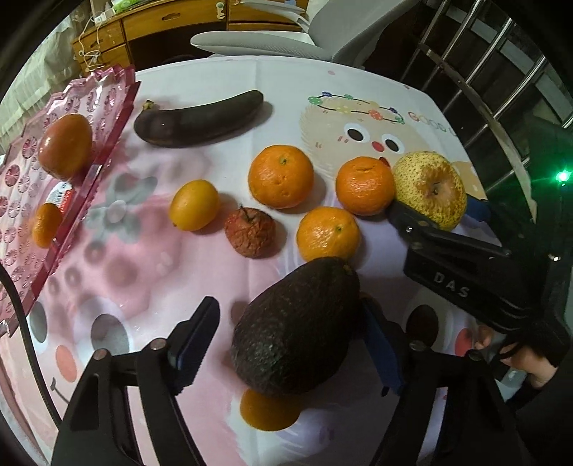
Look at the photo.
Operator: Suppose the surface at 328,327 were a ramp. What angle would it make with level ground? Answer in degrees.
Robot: 16°
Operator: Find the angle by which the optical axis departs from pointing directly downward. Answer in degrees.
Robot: 22°
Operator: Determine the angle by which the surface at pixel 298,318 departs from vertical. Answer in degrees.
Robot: 75°
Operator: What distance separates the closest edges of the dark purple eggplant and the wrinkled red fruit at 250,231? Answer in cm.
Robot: 8 cm
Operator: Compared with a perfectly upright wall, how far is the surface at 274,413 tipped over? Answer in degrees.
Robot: 83°
